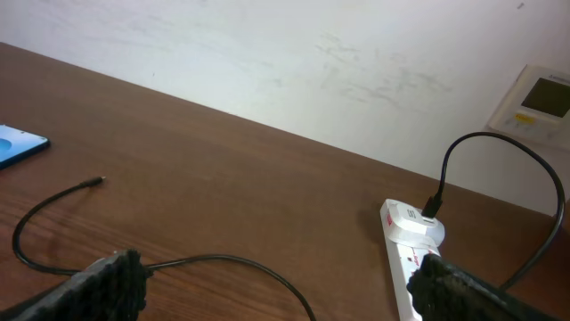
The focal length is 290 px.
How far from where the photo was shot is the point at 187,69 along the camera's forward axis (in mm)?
607

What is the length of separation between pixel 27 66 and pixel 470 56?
852 mm

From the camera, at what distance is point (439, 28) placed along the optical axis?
50.6cm

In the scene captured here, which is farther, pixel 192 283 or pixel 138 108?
pixel 138 108

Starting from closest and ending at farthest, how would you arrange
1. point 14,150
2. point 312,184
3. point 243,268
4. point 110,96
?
1. point 243,268
2. point 14,150
3. point 312,184
4. point 110,96

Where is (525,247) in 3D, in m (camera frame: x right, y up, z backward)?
(0.413, -0.150, -0.487)

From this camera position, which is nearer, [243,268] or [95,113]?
[243,268]

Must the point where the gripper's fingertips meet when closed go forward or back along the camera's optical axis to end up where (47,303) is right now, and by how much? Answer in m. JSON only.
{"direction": "back", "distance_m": 0.035}

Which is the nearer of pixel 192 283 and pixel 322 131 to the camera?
pixel 192 283

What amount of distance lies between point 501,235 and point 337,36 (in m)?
0.460

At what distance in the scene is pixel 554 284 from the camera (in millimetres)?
419

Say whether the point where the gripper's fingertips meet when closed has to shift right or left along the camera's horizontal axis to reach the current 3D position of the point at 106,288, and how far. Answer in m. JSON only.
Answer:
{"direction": "left", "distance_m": 0.047}

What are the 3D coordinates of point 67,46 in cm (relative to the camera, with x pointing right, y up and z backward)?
(-47.0, 24.6, -62.5)

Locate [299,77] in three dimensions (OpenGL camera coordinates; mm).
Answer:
(35, 165, -580)

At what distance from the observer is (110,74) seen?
63.8cm

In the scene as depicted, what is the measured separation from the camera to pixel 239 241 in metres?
0.329

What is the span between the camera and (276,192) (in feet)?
1.416

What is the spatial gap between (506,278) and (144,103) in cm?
66.8

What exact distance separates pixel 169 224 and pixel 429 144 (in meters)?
0.527

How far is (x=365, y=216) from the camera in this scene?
440 mm

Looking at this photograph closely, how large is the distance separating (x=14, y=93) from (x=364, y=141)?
64.0 cm

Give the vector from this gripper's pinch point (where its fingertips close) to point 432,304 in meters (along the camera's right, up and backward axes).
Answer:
(0.045, -0.008, 0.010)

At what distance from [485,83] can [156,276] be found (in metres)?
0.615

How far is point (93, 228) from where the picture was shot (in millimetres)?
291

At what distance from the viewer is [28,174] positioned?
33.0 cm

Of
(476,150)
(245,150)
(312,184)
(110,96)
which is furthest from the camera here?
(476,150)

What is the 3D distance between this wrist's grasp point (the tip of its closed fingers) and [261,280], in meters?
0.216
